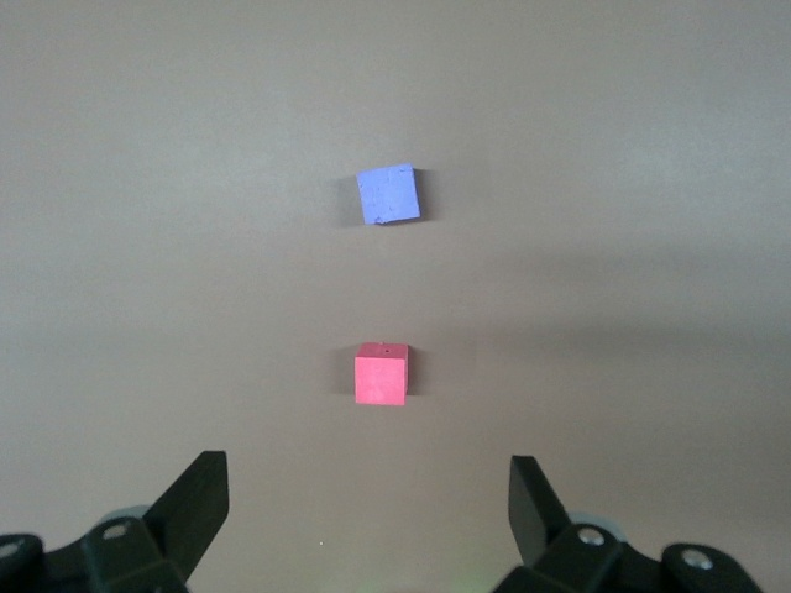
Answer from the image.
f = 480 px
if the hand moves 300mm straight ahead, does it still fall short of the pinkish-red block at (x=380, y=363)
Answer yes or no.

Yes.

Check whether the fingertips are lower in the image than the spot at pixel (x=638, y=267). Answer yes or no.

Yes.

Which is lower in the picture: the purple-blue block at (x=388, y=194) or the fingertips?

The fingertips.

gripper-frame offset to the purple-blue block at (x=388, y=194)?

2mm to the left; 148mm up; 380mm forward.

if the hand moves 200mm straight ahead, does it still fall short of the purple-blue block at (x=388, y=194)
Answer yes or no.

Yes.

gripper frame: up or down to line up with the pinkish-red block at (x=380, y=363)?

Down.

